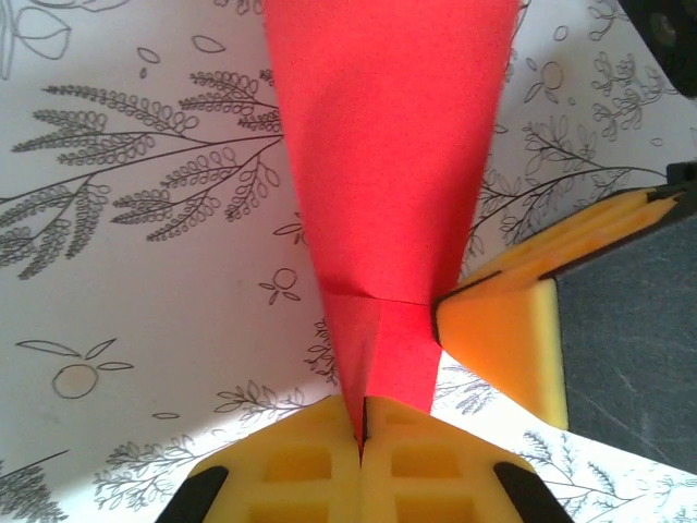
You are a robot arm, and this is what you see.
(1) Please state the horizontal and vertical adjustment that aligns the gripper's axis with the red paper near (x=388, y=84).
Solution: 0.7 centimeters right, then 6.5 centimeters up
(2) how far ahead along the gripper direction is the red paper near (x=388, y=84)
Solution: About 5.0 centimeters
